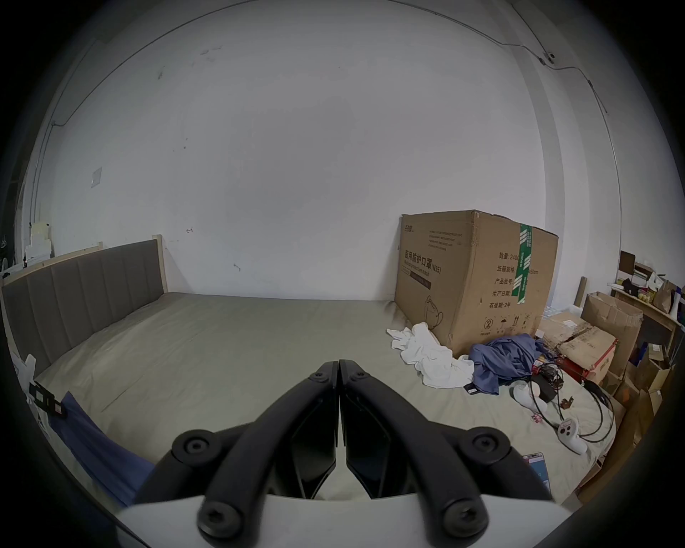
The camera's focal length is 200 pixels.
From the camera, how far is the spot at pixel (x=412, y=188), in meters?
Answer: 1.033 m
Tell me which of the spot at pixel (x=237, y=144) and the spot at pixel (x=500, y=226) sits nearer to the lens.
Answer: the spot at pixel (x=500, y=226)
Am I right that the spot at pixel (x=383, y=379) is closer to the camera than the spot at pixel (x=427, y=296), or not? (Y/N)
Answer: Y
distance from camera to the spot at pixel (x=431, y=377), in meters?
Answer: 0.490 m
